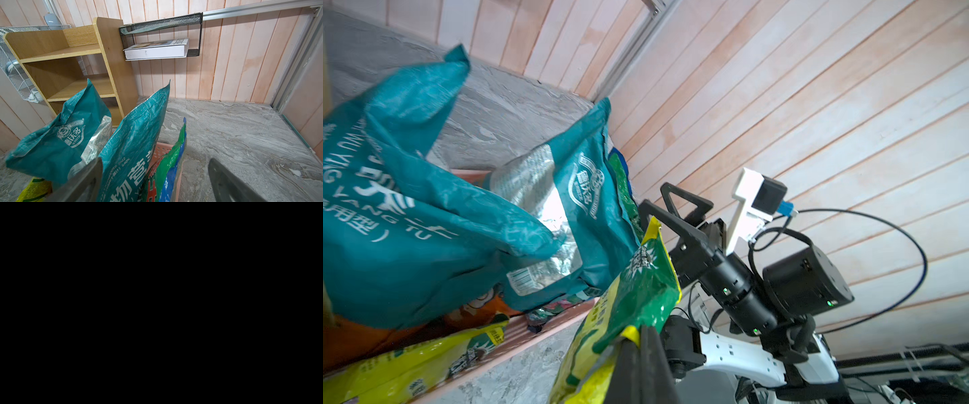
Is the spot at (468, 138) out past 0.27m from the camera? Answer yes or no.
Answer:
yes
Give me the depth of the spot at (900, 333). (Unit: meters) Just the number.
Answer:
0.518
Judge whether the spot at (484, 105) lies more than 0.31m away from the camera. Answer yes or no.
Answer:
yes
